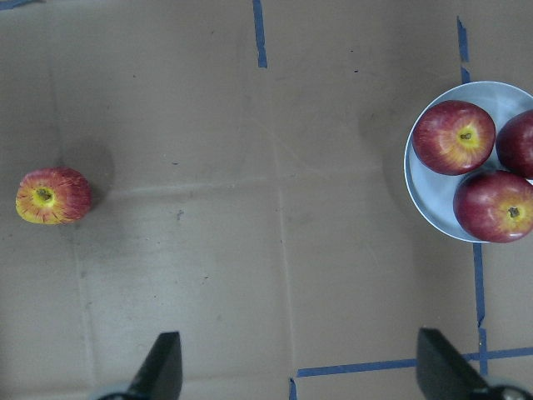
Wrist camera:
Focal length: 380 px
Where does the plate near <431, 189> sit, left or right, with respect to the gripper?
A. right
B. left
A

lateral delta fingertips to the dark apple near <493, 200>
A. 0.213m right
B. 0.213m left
A

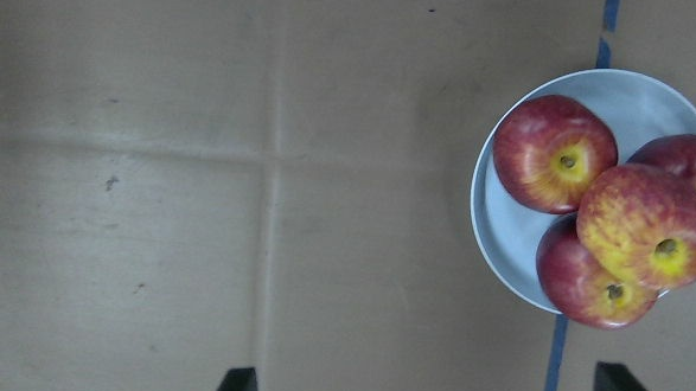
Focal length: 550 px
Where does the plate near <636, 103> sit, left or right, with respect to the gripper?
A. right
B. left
A

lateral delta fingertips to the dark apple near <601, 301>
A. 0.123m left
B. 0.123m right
B

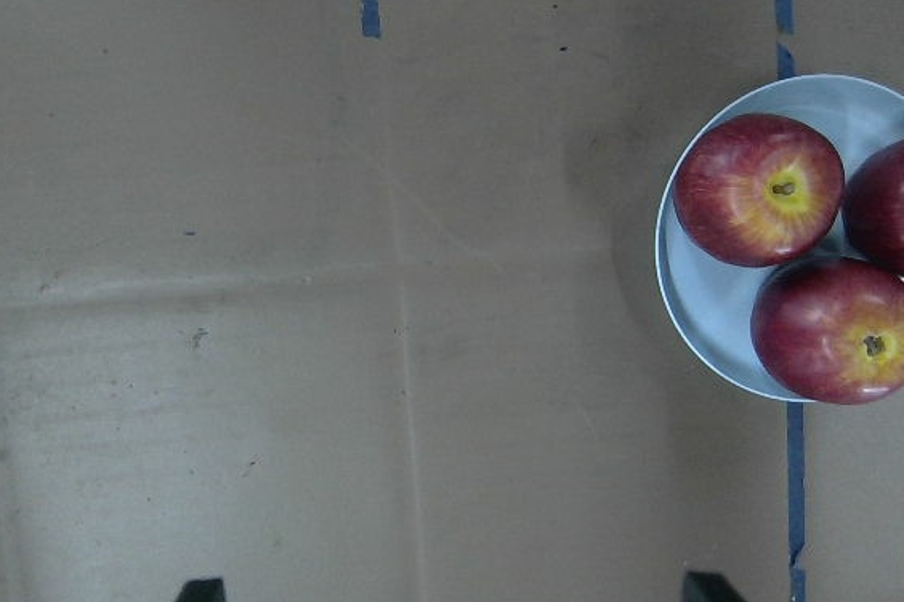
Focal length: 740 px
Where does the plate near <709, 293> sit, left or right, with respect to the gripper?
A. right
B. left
A

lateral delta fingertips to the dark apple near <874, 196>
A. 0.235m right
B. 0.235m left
A

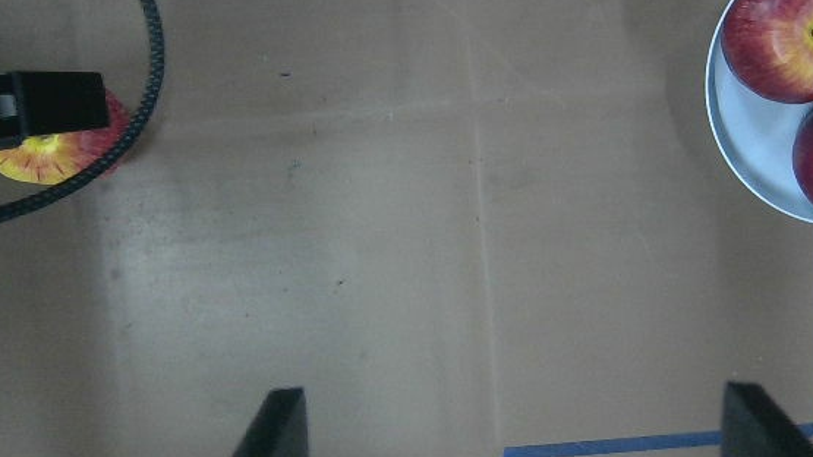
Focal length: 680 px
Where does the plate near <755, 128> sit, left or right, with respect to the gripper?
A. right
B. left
A

